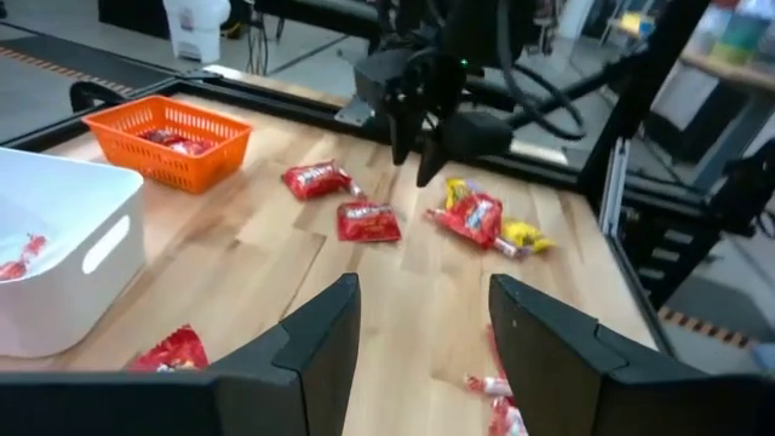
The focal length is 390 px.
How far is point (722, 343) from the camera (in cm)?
175.4
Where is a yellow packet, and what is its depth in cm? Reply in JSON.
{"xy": [521, 234], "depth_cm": 49.0}
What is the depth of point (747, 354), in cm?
172.7
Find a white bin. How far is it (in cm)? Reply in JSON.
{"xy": [70, 200], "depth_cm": 33.8}
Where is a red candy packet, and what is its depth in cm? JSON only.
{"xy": [367, 224], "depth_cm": 46.0}
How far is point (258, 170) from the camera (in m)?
0.526
